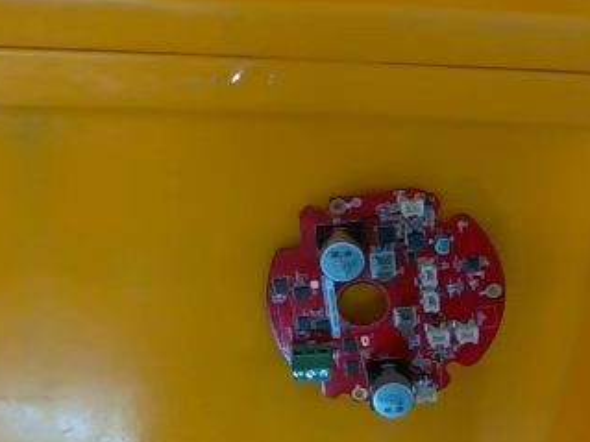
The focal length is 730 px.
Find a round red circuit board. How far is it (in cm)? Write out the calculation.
Pixel: (387, 298)
Endpoints: (286, 248), (486, 348)
Size in pixels = sqrt((486 - 286)**2 + (348 - 248)**2) = 224 px
Real size ~ 8.8 cm
Depth = focal length * real size / size in pixels = 730 * 8.8 / 224 = 28.7 cm
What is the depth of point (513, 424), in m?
0.316
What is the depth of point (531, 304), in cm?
29.5
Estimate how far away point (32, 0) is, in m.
0.184
